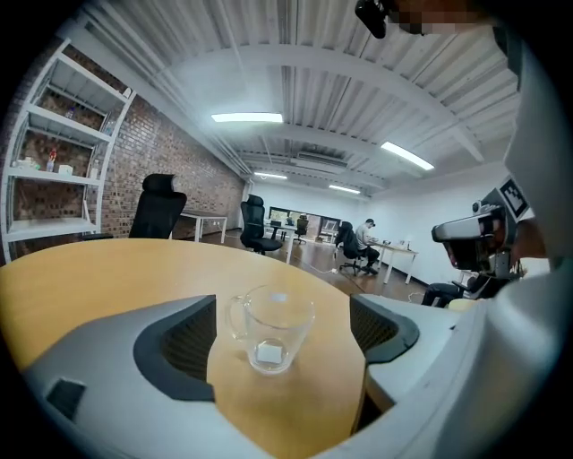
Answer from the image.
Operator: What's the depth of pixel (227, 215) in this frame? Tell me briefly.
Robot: Somewhere near 5.02 m.
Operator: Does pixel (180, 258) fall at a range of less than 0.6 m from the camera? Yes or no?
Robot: Yes
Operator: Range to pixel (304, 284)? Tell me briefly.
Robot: About 0.42 m.
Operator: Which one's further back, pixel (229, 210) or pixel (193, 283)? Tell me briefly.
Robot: Pixel (229, 210), by depth.
